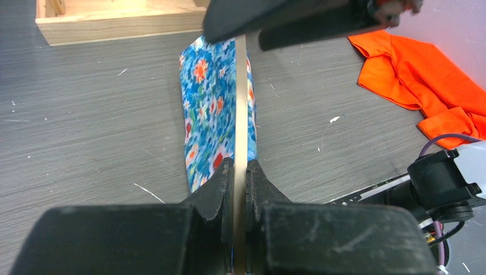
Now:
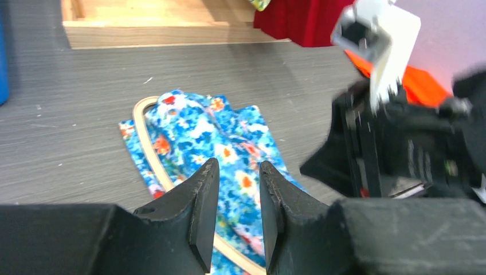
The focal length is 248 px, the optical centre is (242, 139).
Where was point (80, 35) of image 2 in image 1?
[55, 31]
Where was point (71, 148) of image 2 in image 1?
[41, 140]
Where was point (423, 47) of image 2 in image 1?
[428, 16]
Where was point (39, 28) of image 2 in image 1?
[21, 27]
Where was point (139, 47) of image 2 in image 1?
[116, 39]
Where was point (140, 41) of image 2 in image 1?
[116, 33]
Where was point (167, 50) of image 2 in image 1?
[144, 41]
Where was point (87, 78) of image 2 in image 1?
[63, 73]
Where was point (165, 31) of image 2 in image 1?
[139, 22]
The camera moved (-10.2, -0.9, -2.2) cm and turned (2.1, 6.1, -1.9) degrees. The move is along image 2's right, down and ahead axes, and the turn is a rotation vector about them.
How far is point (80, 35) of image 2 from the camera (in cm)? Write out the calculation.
Same point in image 1: (55, 31)
Lens distortion: small
Corrected for the turn = (55, 31) rotated by (-2.1, -6.1, 1.9) degrees = (17, 25)
Disparity in x = 17 - 80 = -63 px
Pixels from centre = 17 - 242 = -225 px
Depth = (focal length * move right - pixels from centre * move ahead) / disparity = (248 * (-10.2) - (-225) * (-2.2)) / (-63) = (-2529.6 - 495) / (-63) = -3024.6 / (-63) = 48.0 cm
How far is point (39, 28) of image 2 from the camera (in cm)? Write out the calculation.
Same point in image 1: (21, 27)
Lens distortion: small
Corrected for the turn = (21, 27) rotated by (-2.1, -6.1, 1.9) degrees = (-23, 18)
Disparity in x = -23 - 39 = -62 px
Pixels from centre = -23 - 242 = -265 px
Depth = (focal length * move right - pixels from centre * move ahead) / disparity = (248 * (-10.2) - (-265) * (-2.2)) / (-62) = (-2529.6 - 583) / (-62) = -3112.6 / (-62) = 50.2 cm
